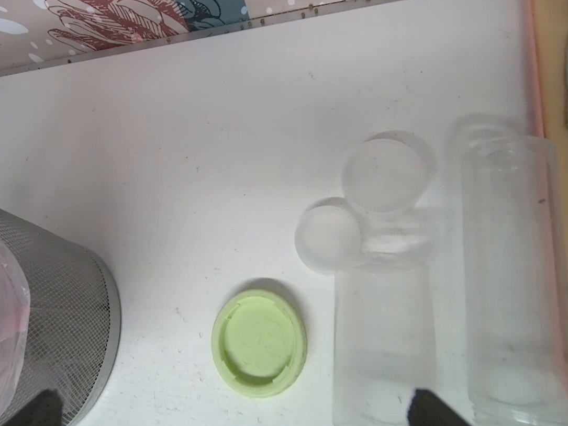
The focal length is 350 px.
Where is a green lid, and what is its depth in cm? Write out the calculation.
Pixel: (258, 338)
Edge pixels: (211, 346), (307, 341)
Apparent size = √((307 - 211)² + (346 - 341)²) = 96 px
Actual size ≈ 8.0 cm
Depth = focal length × actual size / apparent size = 350 × 8.0 / 96 = 29.2 cm
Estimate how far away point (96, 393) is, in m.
0.330
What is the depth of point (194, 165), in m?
0.388
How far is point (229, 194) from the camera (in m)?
0.361
